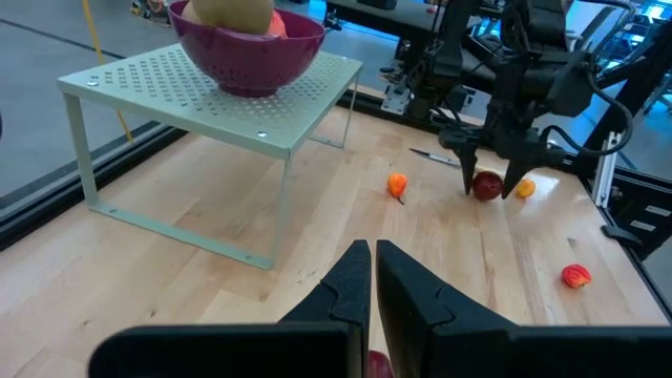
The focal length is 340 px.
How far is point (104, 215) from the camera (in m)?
0.39
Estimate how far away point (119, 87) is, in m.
0.32
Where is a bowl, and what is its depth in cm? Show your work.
Pixel: (253, 63)
Endpoints: (181, 46), (313, 58)
Span in pixels = sqrt((313 - 181)^2 + (58 - 46)^2) = 133 px
Real span: about 12.1 cm
Depth = focal length * real span / span in pixels = 340 * 12.1 / 133 = 30.9 cm
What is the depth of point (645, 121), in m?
3.70
